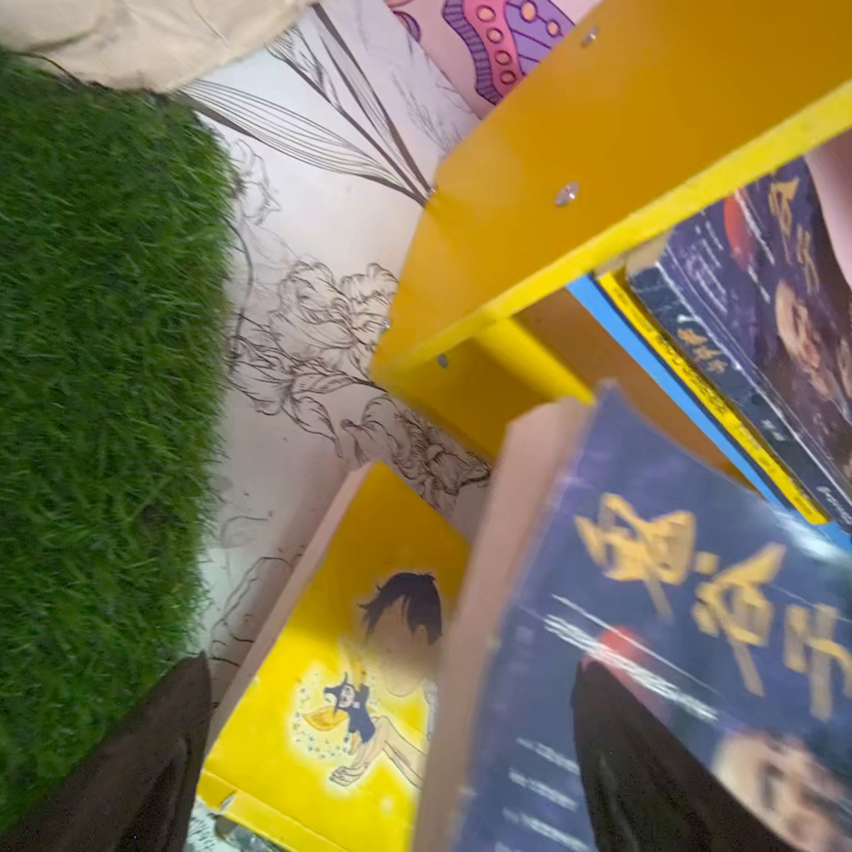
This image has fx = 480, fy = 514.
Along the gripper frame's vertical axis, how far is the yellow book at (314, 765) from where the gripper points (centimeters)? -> Move 10.9 cm down.
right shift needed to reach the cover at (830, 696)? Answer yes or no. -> yes
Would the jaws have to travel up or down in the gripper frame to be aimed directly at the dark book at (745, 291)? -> It's up.
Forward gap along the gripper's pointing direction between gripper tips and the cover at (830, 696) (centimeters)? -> That'd be 3.7 cm.
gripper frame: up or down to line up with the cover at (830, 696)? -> It's down.
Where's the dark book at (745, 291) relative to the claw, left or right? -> Pretty sure it's right.
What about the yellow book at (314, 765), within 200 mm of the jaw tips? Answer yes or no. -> yes
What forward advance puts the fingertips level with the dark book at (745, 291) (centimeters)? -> The dark book at (745, 291) is 13.8 cm ahead.
